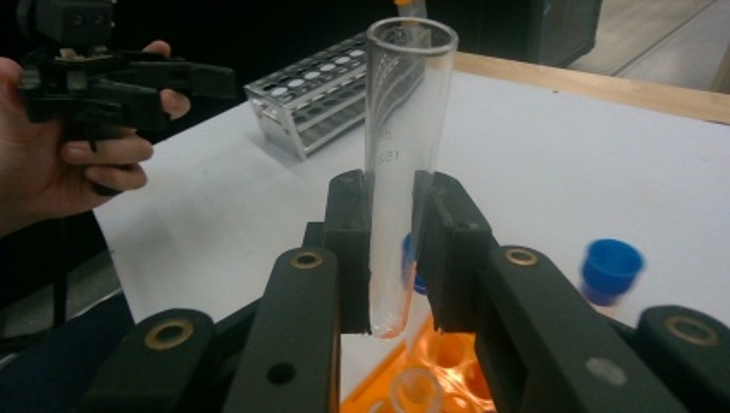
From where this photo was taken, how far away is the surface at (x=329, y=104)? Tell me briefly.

Close to 44.7 cm.

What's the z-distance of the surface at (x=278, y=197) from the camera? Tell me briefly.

Approximately 39.9 cm.

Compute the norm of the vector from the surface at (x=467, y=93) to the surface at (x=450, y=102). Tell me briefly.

2.8 cm

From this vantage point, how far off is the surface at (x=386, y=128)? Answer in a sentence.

The surface at (x=386, y=128) sits about 6.8 cm away.

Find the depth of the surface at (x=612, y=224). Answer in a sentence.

It's about 28.3 cm away.

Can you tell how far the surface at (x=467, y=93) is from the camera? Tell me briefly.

Somewhere near 48.5 cm.

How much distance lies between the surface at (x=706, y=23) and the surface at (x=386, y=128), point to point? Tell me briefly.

285.9 cm

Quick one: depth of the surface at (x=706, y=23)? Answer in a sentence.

It's 201.4 cm away.

